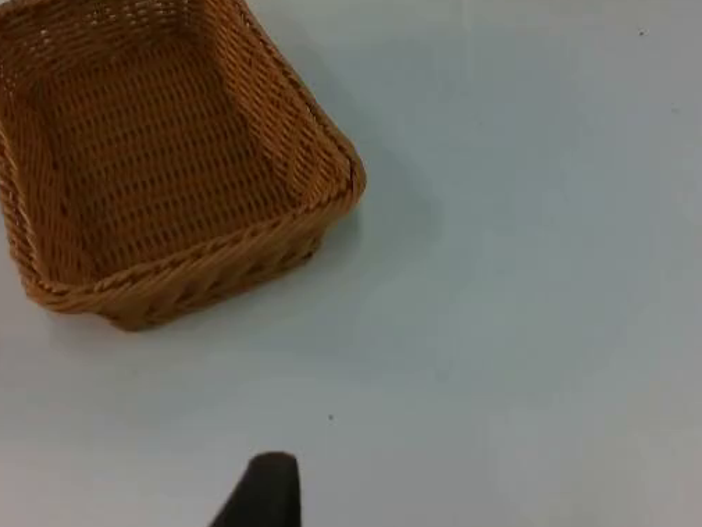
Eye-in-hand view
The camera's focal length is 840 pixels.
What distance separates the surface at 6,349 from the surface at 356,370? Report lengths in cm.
Straight line: 19.8cm.

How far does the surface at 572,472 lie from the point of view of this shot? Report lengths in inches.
That's 16.6in.

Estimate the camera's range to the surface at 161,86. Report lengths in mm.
618mm.

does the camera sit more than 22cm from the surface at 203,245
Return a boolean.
true

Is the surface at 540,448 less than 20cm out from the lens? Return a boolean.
false

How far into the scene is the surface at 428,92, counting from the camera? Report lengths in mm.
The depth is 627mm.

